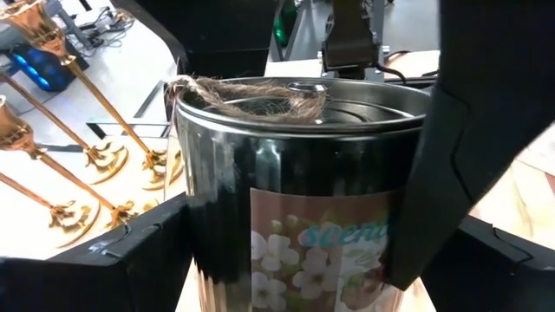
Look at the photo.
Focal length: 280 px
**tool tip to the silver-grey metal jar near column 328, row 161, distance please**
55 mm from the fingertips.

